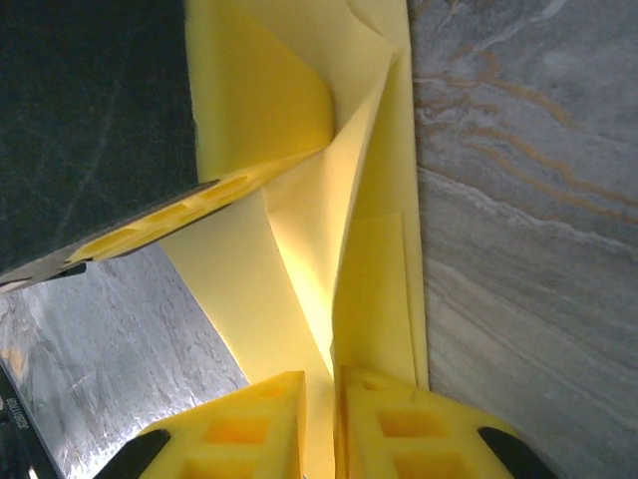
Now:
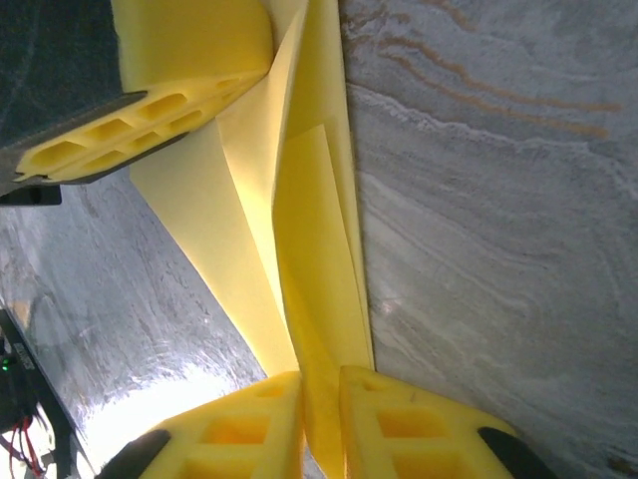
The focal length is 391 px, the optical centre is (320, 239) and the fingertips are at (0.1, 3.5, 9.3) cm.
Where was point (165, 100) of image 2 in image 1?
[230, 183]
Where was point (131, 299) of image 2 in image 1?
[149, 367]
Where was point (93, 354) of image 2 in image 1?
[100, 420]
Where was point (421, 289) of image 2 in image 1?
[513, 396]
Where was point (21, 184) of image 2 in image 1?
[63, 269]
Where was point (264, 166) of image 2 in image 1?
[323, 249]
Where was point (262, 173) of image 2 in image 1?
[320, 254]
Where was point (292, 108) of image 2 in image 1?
[360, 194]
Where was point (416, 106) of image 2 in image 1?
[506, 200]
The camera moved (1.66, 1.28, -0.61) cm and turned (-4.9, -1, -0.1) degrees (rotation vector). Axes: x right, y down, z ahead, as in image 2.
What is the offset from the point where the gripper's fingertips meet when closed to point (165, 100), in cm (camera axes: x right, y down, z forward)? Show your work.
Same point in image 1: (230, 183)
Lens distortion: small
With the camera's turn undone = (230, 183) rotated by (4.9, 1, 0.1) degrees = (236, 149)
Parallax in x = 236 - 165 = 71 px
Pixels from centre = 236 - 320 = -84 px
Depth = (focal length * move right - pixels from centre * move ahead) / parallax = (391 * 1.66 - (-84) * (-0.61)) / 71 = (649.06 - 51.24) / 71 = 597.82 / 71 = 8.4 cm
Right of the camera = (x - centre x) * depth / focal length = (165 - 320) * 8.4 / 391 = -3.3 cm
Down from the camera = (y - centre y) * depth / focal length = (100 - 239) * 8.4 / 391 = -3.0 cm
From the fingertips = (right, down, depth) - fingertips = (-3.3, -3.0, 8.4) - (0.1, 3.5, 9.3) = (-3.4, -6.5, -0.9) cm
Between the fingers? no
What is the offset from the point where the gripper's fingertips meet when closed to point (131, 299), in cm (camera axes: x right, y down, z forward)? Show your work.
Same point in image 1: (149, 367)
Lens distortion: small
With the camera's turn undone = (149, 367) rotated by (4.9, 1, 0.1) degrees = (161, 330)
Parallax in y = 330 - 299 = 31 px
Pixels from centre = 330 - 239 = 91 px
Depth = (focal length * move down - pixels from centre * move ahead) / parallax = (391 * 1.28 - 91 * (-0.61)) / 31 = (500.48 - (-55.51)) / 31 = 555.99 / 31 = 17.9 cm
Right of the camera ≈ -8.8 cm
Down from the camera ≈ 2.8 cm
From the fingertips = (right, down, depth) - fingertips = (-8.8, 2.8, 17.9) - (0.1, 3.5, 9.3) = (-8.9, -0.7, 8.6) cm
Between the fingers? no
